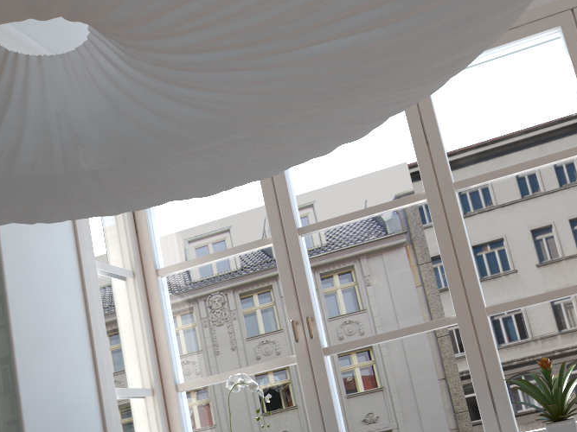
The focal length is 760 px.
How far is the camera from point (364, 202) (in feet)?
202

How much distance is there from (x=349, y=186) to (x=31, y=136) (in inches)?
2417

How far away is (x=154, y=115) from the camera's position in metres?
1.04

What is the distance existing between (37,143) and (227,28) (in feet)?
1.15

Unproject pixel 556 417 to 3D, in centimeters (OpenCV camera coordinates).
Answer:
(95, 71, 261)

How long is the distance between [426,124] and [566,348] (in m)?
55.2

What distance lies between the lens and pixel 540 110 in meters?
26.9

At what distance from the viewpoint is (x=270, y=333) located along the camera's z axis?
6304 centimetres

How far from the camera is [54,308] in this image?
279 cm

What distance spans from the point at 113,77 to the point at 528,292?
2289 inches

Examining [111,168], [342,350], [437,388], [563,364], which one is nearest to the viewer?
[111,168]

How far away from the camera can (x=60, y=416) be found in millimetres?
2631

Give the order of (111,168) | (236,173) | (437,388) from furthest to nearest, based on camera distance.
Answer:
(437,388), (236,173), (111,168)

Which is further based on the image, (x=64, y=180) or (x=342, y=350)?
(x=342, y=350)

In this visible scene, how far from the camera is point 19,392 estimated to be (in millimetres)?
2475

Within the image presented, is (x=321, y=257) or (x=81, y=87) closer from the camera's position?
(x=81, y=87)

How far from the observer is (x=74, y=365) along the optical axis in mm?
2800

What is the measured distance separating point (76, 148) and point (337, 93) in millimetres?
365

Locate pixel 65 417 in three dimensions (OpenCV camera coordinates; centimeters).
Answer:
(-78, 70, 265)

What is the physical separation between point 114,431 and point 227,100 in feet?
7.18

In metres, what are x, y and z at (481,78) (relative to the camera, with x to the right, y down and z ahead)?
(6.98, -4.97, 27.85)

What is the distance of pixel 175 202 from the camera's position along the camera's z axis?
31.8m

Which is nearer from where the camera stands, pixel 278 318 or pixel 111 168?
pixel 111 168
